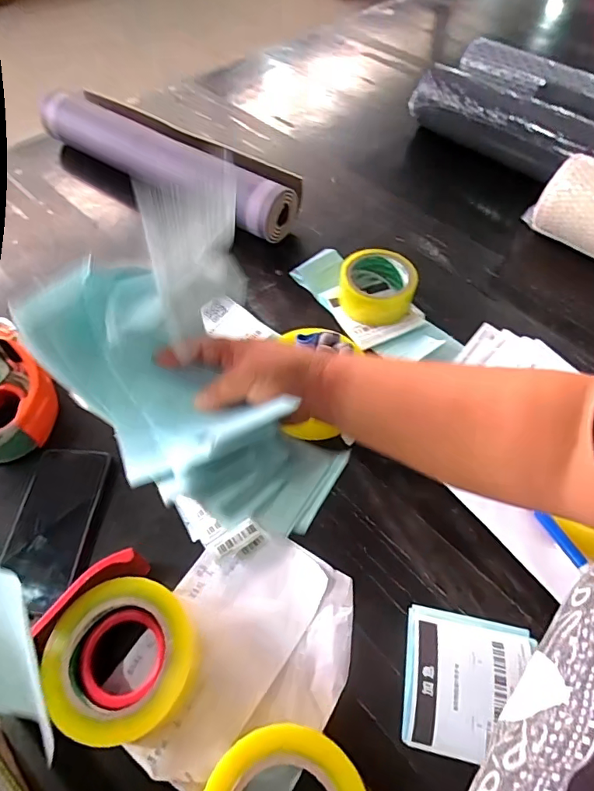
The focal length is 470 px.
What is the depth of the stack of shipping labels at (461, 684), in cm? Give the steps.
Endpoints: (474, 617), (443, 756)
True size ≈ 11.8 cm
Size in the image = sqrt((474 - 443)^2 + (756 - 617)^2) = 142 px
Depth = focal length * true size / size in the image = 470 * 11.8 / 142 = 39.1 cm
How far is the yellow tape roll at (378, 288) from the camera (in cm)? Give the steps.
Endpoints: (338, 285), (418, 285)
True size ≈ 10.5 cm
Size in the image = 418 - 338 = 80 px
Depth = focal length * true size / size in the image = 470 * 10.5 / 80 = 61.7 cm
